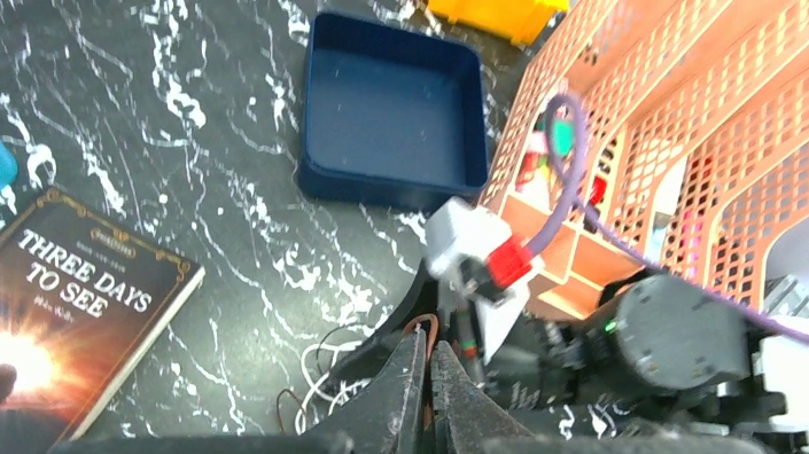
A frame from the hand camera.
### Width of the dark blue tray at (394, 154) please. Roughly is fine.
19 centimetres

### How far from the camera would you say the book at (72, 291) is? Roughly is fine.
39 centimetres

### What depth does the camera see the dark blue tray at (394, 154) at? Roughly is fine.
54 centimetres

